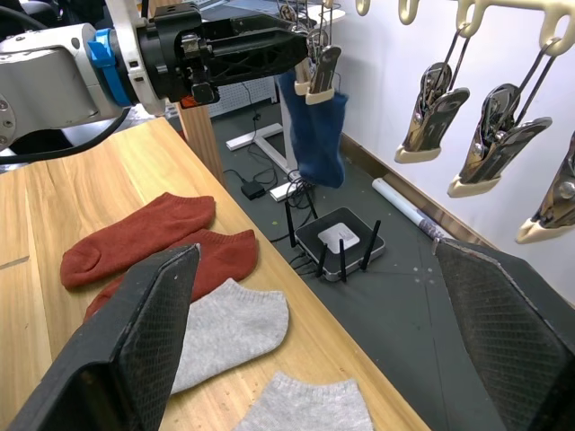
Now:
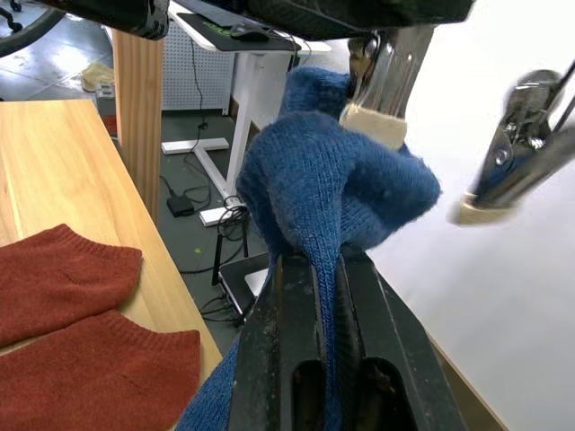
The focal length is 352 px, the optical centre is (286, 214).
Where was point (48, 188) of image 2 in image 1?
[153, 176]
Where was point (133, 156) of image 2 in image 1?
[198, 146]
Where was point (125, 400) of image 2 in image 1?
[218, 267]
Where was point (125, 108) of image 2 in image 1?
[184, 114]
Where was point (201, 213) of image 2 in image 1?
[271, 191]
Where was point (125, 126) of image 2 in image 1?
[188, 128]
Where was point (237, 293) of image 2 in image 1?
[313, 248]
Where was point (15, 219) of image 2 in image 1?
[140, 196]
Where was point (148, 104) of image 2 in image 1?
[198, 107]
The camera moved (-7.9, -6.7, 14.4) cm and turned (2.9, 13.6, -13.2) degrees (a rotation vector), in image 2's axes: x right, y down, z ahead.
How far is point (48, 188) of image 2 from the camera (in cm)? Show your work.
Match in image 1: (153, 176)
Lens distortion: small
Without the rotation = (153, 176) rotated by (-2.9, -13.6, 13.2) degrees = (60, 147)
Parallax in y = 147 - 188 = -41 px
Pixels from centre = 147 - 214 = -67 px
Depth = (focal length * move down - pixels from centre * move ahead) / parallax = (352 * (-6.7) - (-67) * 14.4) / (-41) = (-2358.4 - (-964.8)) / (-41) = -1393.6 / (-41) = 34.0 cm
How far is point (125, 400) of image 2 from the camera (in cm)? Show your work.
Match in image 1: (218, 267)
Lens distortion: small
Without the rotation = (218, 267) rotated by (-2.9, -13.6, 13.2) degrees = (111, 262)
Parallax in y = 262 - 400 = -138 px
Pixels from centre = 262 - 214 = 48 px
Depth = (focal length * move down - pixels from centre * move ahead) / parallax = (352 * (-6.7) - 48 * 14.4) / (-138) = (-2358.4 - 691.2) / (-138) = -3049.6 / (-138) = 22.1 cm
